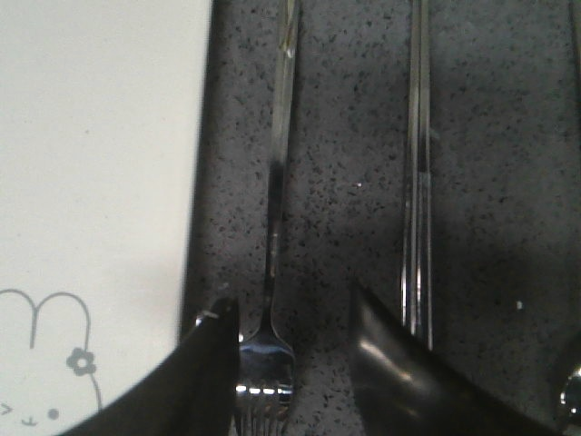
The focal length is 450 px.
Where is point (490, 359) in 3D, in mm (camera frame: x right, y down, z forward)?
(82, 61, 183)

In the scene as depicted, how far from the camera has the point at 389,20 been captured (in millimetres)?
190

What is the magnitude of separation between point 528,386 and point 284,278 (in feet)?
0.35

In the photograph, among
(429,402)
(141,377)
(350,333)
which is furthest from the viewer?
(141,377)

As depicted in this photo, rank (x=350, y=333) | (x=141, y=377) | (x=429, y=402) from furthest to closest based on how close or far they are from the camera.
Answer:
(x=141, y=377) → (x=350, y=333) → (x=429, y=402)

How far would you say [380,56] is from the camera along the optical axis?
0.19 metres

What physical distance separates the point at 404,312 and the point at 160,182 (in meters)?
0.11

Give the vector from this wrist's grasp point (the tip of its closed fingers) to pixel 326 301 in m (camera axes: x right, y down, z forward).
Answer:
(0.013, 0.007, 0.068)

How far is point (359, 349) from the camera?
99mm

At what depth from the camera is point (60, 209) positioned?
186 mm

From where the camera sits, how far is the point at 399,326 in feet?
0.31

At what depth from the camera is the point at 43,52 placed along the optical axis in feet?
0.62

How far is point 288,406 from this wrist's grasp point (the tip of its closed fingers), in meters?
0.08

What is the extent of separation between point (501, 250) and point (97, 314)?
0.17 metres

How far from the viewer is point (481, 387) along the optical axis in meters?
0.18

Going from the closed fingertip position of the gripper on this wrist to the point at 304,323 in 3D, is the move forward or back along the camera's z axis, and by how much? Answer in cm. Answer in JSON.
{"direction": "forward", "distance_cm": 6.8}

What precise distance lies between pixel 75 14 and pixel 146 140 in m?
0.06

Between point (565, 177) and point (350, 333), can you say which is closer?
point (350, 333)

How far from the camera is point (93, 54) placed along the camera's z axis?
189mm

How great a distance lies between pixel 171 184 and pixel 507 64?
149 millimetres

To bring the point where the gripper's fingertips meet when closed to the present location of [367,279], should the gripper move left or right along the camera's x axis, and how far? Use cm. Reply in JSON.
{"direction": "right", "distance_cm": 3.0}

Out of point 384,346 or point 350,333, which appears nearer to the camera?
point 384,346

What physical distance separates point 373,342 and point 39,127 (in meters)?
0.17

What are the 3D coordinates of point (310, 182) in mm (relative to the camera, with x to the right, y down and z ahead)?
(9, -11, 187)

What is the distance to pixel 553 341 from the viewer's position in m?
0.18

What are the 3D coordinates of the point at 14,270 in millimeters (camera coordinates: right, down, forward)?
(-112, 26, 185)
